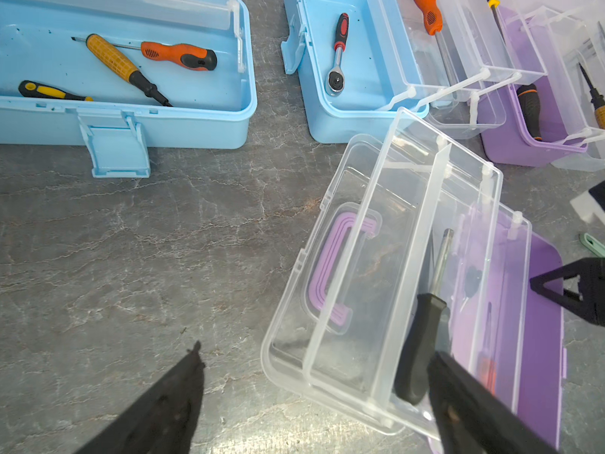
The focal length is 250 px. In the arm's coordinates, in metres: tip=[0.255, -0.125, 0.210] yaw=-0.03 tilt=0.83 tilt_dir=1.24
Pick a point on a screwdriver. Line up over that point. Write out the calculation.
Screwdriver: pixel (198, 59)
Going straight down, the gripper lands at: (252, 332)
Offset right in the picture ~ -0.090 m
Offset up in the picture ~ 0.300 m
Picture right, in the arm's axes = (cos(yaw), sin(yaw)) = (cos(-0.03), sin(-0.03)) = (1.000, -0.030)
Picture up, in the arm's axes = (-sin(yaw), cos(yaw)) = (0.030, 1.000)
Move = offset right * picture right + offset up * picture up = -0.090 * (1.000, -0.030) + 0.300 * (0.030, 1.000) = (-0.081, 0.303) m
New position = tip + move = (0.255, -0.125) + (-0.081, 0.303) = (0.174, 0.178) m
Distance to move = sqrt((-0.081)**2 + 0.303**2) = 0.314 m
Lined up before the move (within 0.02 m)? 0.314 >= 0.02, so no
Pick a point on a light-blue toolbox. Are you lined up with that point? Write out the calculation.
Light-blue toolbox: pixel (9, 43)
Going straight down, the gripper lands at: (252, 332)
Offset right in the picture ~ -0.282 m
Offset up in the picture ~ 0.281 m
Picture right, in the arm's axes = (cos(yaw), sin(yaw)) = (cos(-0.03), sin(-0.03)) = (1.000, -0.030)
Picture up, in the arm's axes = (-sin(yaw), cos(yaw)) = (0.030, 1.000)
Move = offset right * picture right + offset up * picture up = -0.282 * (1.000, -0.030) + 0.281 * (0.030, 1.000) = (-0.274, 0.289) m
New position = tip + move = (0.255, -0.125) + (-0.274, 0.289) = (-0.019, 0.164) m
Distance to move = sqrt((-0.274)**2 + 0.289**2) = 0.398 m
Lined up (within 0.02 m)? 0.398 >= 0.02, so no
